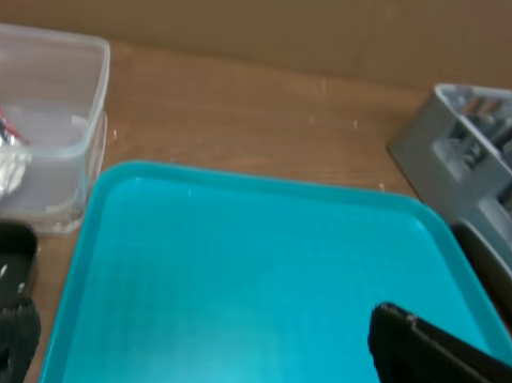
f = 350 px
you're the gripper. is the teal tray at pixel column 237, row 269 less than 13 in from your fingertips? Return a boolean. true
